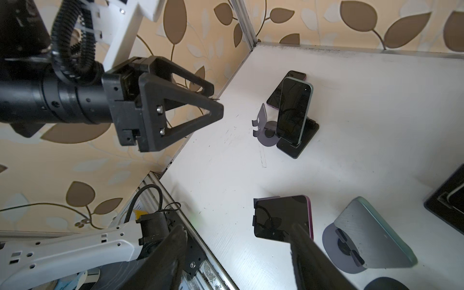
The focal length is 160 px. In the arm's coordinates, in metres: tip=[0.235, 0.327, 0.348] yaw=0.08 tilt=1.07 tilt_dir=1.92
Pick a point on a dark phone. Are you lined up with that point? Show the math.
Dark phone: at (278, 212)
Spot straight below the gripper: (304, 245)
Offset right in the picture ~ -0.022 m
Offset up in the picture ~ 0.048 m
Picture right, in the arm's axes = (cos(yaw), sin(yaw)) = (cos(0.08), sin(0.08)) = (0.997, 0.080)
Picture up, in the arm's axes = (-sin(yaw), cos(yaw)) = (-0.080, 0.997)
Move = offset right * picture right + offset up * picture up = -0.022 * (0.997, 0.080) + 0.048 * (-0.080, 0.997) = (-0.026, 0.046) m
Target = tip + move = (0.235, 0.327) + (-0.026, 0.046) = (0.209, 0.373) m
Distance to move = sqrt((-0.026)**2 + 0.046**2) = 0.053 m
Lined up (within 0.02 m)? 0.053 >= 0.02, so no
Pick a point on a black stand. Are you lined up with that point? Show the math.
Black stand: at (311, 124)
Spot straight below the gripper: (304, 245)
Offset right in the picture ~ 0.076 m
Offset up in the picture ~ 0.274 m
Picture right, in the arm's axes = (cos(yaw), sin(yaw)) = (cos(0.08), sin(0.08)) = (0.997, 0.080)
Picture up, in the arm's axes = (-sin(yaw), cos(yaw)) = (-0.080, 0.997)
Move = offset right * picture right + offset up * picture up = 0.076 * (0.997, 0.080) + 0.274 * (-0.080, 0.997) = (0.054, 0.279) m
Target = tip + move = (0.235, 0.327) + (0.054, 0.279) = (0.289, 0.606) m
Distance to move = sqrt(0.054**2 + 0.279**2) = 0.284 m
Lined up (within 0.02 m)? 0.284 >= 0.02, so no
